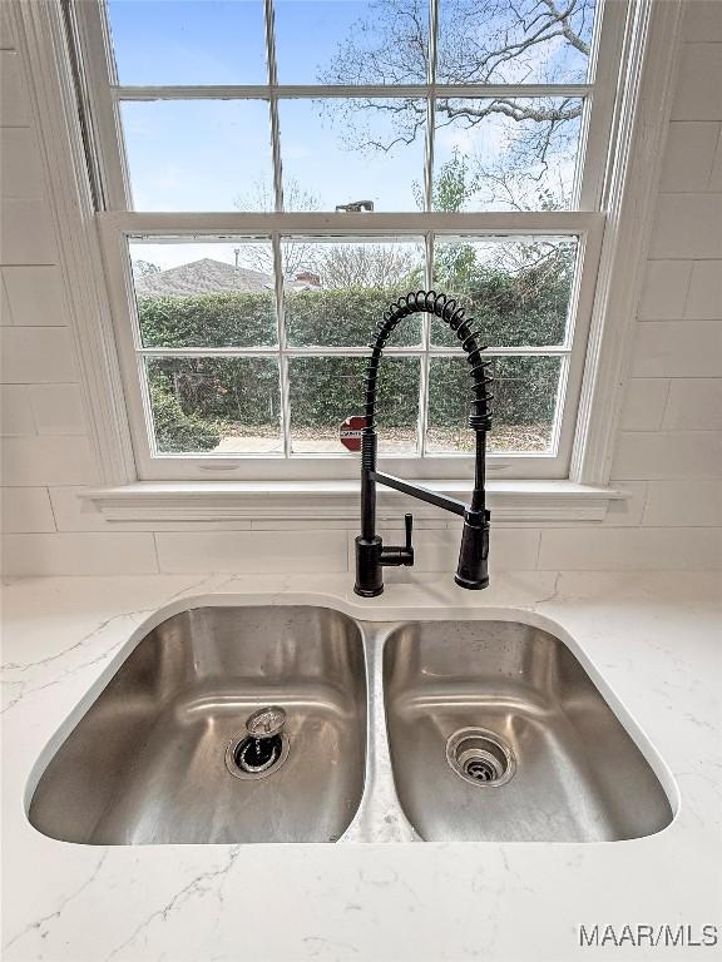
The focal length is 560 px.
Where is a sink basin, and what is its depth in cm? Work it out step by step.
Location: (197, 724)
Opposite edges: (29, 812), (365, 674)
Span in pixels = sqrt((365 - 29)**2 + (812 - 674)**2) = 363 px
Real span ~ 52.8 cm
Depth = focal length * real span / span in pixels = 560 * 52.8 / 363 = 81.5 cm
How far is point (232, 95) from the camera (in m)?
0.83
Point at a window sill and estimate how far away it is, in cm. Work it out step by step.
Location: (341, 502)
Opposite edges: (82, 495), (627, 495)
Span in pixels = 627 - 82 = 545 px
Real span ~ 91.3 cm
Depth = focal length * real span / span in pixels = 560 * 91.3 / 545 = 93.8 cm
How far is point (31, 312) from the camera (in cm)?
84.9
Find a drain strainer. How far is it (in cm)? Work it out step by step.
Location: (480, 757)
Opposite edges: (448, 740), (513, 774)
Span in pixels = sqrt((513 - 448)**2 + (774 - 740)**2) = 73 px
Real span ~ 10.5 cm
Depth = focal length * real span / span in pixels = 560 * 10.5 / 73 = 80.5 cm
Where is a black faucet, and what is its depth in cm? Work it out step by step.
Location: (371, 476)
Opposite edges: (379, 594), (434, 291)
Span in pixels = sqrt((434 - 379)**2 + (594 - 291)**2) = 308 px
Real span ~ 45.9 cm
Depth = focal length * real span / span in pixels = 560 * 45.9 / 308 = 83.5 cm
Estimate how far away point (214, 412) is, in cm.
96.9
